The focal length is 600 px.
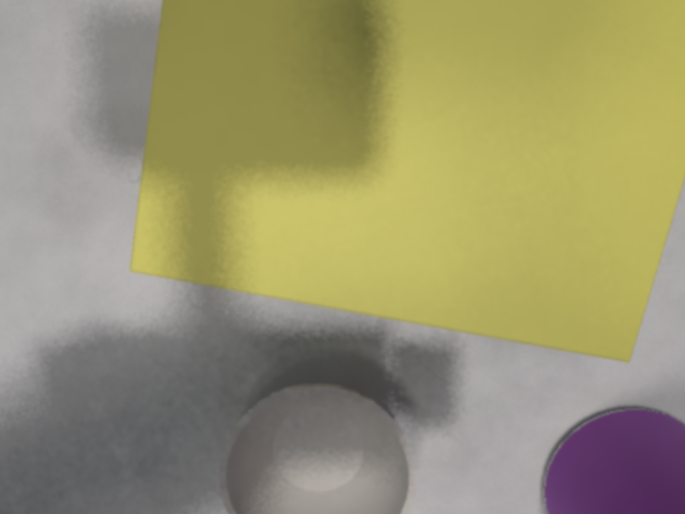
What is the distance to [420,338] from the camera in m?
0.26

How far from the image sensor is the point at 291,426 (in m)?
0.26

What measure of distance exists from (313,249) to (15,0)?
0.557 ft

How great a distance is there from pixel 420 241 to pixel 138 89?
14.1cm

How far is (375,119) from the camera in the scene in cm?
17.1

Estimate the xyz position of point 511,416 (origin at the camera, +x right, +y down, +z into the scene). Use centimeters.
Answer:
(7.5, 7.1, 26.7)

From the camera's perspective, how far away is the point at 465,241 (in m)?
0.18

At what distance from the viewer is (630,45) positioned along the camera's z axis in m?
0.17

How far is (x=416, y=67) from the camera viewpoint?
17.0cm

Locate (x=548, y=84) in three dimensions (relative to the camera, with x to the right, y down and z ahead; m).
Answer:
(0.057, -0.047, 0.171)

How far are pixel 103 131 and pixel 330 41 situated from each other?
0.12 m

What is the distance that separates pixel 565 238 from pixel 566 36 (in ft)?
0.18

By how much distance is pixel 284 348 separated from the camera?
0.26 meters

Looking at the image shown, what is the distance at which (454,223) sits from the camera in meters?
0.18
